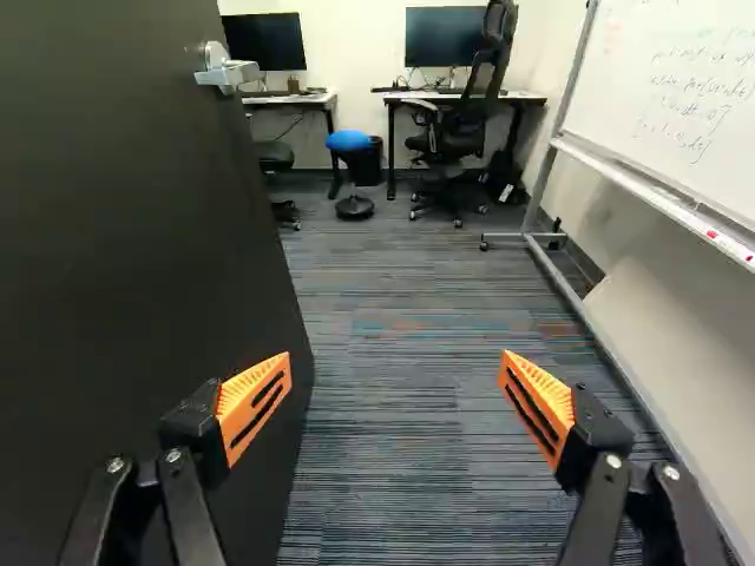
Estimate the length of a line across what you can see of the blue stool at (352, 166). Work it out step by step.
Real size ≈ 60.5 cm
Edge pixels: (352, 130), (352, 218)
Apparent size = 218 − 130 = 88 px
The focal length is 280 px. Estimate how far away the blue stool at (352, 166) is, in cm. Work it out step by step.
Distance from the camera = focal length × real size / apparent size = 280 × 60.5 / 88 = 192.5 cm
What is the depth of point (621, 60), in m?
1.03
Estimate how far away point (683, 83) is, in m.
0.78
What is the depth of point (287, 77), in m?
2.41
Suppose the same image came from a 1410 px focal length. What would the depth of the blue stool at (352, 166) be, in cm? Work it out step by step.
Distance from the camera = focal length × real size / apparent size = 1410 × 60.5 / 88 = 969.4 cm
